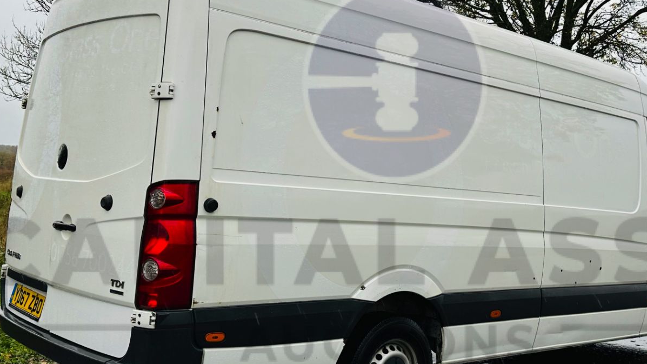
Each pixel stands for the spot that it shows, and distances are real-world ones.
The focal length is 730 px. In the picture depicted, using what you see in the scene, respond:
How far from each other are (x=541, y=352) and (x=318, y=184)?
4086mm

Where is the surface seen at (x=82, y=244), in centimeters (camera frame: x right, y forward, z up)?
(-123, 389, -32)

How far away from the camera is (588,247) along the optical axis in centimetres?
554

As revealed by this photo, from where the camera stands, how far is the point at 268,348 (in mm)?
3781

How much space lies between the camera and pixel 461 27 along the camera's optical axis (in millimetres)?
4890

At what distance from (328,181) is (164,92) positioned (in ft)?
3.23

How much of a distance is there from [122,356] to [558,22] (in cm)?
1210

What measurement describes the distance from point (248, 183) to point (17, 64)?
51.3 ft

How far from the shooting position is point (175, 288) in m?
3.53

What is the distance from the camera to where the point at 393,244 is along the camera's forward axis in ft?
13.9

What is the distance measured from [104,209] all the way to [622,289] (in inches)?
165

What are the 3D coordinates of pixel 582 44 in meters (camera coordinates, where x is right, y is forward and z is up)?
(5.12, 14.03, 2.72)

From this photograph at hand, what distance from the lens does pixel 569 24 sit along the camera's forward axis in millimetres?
13512

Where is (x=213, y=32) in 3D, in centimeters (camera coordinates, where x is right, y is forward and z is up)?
(-54, 366, 74)

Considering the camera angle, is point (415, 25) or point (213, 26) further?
point (415, 25)

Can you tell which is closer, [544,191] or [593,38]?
[544,191]

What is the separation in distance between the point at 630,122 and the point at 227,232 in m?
4.13

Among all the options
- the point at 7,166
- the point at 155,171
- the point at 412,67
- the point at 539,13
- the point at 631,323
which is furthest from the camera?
the point at 7,166

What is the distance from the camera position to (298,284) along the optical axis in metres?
3.85

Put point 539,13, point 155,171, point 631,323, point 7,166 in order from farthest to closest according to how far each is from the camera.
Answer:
point 7,166 > point 539,13 > point 631,323 > point 155,171

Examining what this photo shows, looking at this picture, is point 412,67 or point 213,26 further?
point 412,67

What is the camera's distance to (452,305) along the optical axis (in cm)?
457

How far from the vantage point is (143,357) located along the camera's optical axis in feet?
11.6
